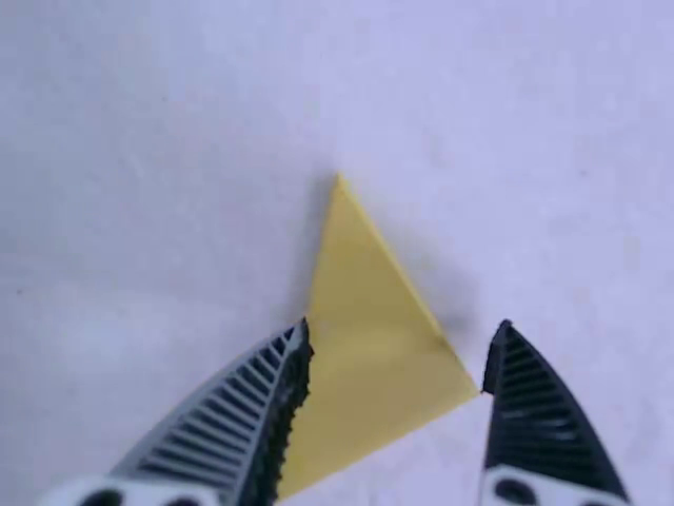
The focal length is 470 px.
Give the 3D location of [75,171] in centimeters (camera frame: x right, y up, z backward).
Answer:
(-6.4, 2.0, -11.6)

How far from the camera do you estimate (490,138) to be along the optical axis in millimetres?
115

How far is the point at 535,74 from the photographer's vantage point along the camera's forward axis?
11.2 cm

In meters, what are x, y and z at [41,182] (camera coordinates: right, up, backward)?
(-0.072, 0.017, -0.116)

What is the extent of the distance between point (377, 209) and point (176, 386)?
0.072m

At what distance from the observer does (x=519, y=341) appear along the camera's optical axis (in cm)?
10.7

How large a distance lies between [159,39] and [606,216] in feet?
0.378

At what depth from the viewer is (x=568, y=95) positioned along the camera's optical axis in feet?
0.370

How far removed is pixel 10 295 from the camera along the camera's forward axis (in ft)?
0.403

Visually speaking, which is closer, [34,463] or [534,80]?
[534,80]

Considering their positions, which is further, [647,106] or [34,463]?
[34,463]

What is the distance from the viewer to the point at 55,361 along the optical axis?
12.7cm

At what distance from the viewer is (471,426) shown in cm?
13.2

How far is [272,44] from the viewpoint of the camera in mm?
110

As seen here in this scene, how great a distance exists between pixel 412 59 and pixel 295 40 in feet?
0.090

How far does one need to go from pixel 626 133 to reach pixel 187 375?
0.126 m
